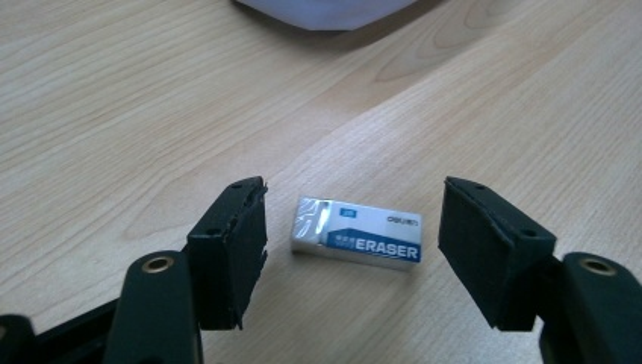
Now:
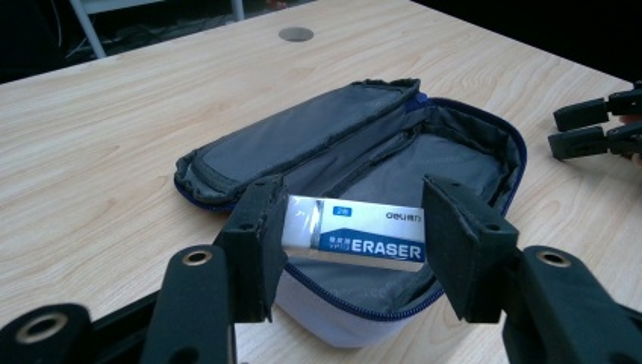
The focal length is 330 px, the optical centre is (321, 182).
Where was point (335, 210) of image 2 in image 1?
moved
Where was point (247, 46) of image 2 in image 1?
out of view
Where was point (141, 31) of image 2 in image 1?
out of view
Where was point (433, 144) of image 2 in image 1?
out of view
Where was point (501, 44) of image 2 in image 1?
out of view
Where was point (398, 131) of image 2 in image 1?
out of view
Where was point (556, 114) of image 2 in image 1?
out of view
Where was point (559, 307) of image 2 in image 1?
on the gripper
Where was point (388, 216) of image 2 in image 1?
moved
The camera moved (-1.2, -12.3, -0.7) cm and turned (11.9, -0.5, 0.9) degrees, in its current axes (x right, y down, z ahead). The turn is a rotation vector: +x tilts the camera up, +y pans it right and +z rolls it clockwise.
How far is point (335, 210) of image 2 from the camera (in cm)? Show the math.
Same point in image 1: it moved, so can't triangulate
Estimated depth ≈ 9.8 cm
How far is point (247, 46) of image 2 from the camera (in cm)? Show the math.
Same point in image 1: out of view, so can't triangulate
Estimated depth ≈ 43.4 cm
